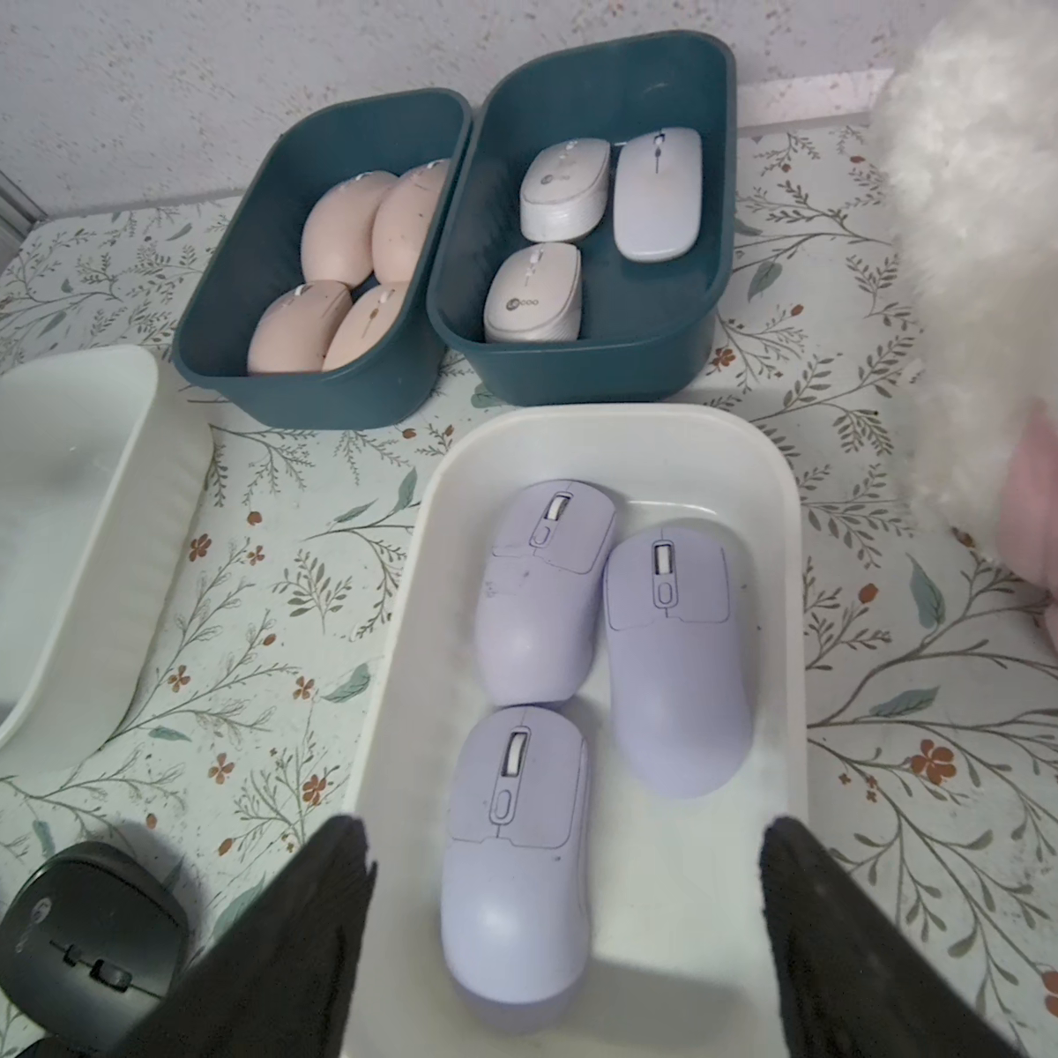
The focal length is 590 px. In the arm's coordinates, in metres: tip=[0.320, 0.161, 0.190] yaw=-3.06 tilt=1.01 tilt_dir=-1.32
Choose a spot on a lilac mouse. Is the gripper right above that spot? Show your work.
Lilac mouse: at (514, 865)
Going straight down, the gripper lands at: (674, 875)
Gap right in the image ≈ -0.056 m
Gap up in the image ≈ 0.003 m
Image right, in the arm's axes = (cos(yaw), sin(yaw)) = (cos(-3.06), sin(-3.06)) = (-0.997, -0.082)
Image up, in the arm's axes = (-sin(yaw), cos(yaw)) = (0.082, -0.997)
Move = gap right × image right + gap up × image up = -0.056 × (-0.997, -0.082) + 0.003 × (0.082, -0.997) = (0.056, 0.002) m
Goal = tip + move = (0.320, 0.161) + (0.056, 0.002) = (0.376, 0.163) m
Length of the move = √(0.056² + 0.002²) = 0.056 m
Lined up (within 0.02 m)? 0.056 ≥ 0.02, so no
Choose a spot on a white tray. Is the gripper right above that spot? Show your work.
White tray: at (679, 986)
Going straight down, the gripper lands at: (674, 875)
Gap right in the image ≈ -0.001 m
Gap up in the image ≈ -0.035 m
Image right, in the arm's axes = (cos(yaw), sin(yaw)) = (cos(-3.06), sin(-3.06)) = (-0.997, -0.082)
Image up, in the arm's axes = (-sin(yaw), cos(yaw)) = (0.082, -0.997)
Move = gap right × image right + gap up × image up = -0.001 × (-0.997, -0.082) + (-0.035) × (0.082, -0.997) = (-0.002, 0.035) m
Goal = tip + move = (0.320, 0.161) + (-0.002, 0.035) = (0.318, 0.196) m
Length of the move = √((-0.002)² + 0.035²) = 0.035 m
Lined up (within 0.02 m)? 0.035 ≥ 0.02, so no
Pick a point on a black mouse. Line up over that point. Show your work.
Black mouse: at (91, 942)
Going straight down, the gripper lands at: (674, 875)
Gap right in the image ≈ -0.255 m
Gap up in the image ≈ -0.025 m
Image right, in the arm's axes = (cos(yaw), sin(yaw)) = (cos(-3.06), sin(-3.06)) = (-0.997, -0.082)
Image up, in the arm's axes = (-sin(yaw), cos(yaw)) = (0.082, -0.997)
Move = gap right × image right + gap up × image up = -0.255 × (-0.997, -0.082) + (-0.025) × (0.082, -0.997) = (0.252, 0.046) m
Goal = tip + move = (0.320, 0.161) + (0.252, 0.046) = (0.572, 0.207) m
Length of the move = √(0.252² + 0.046²) = 0.256 m
Lined up already (within 0.02 m)? 0.256 ≥ 0.02, so no
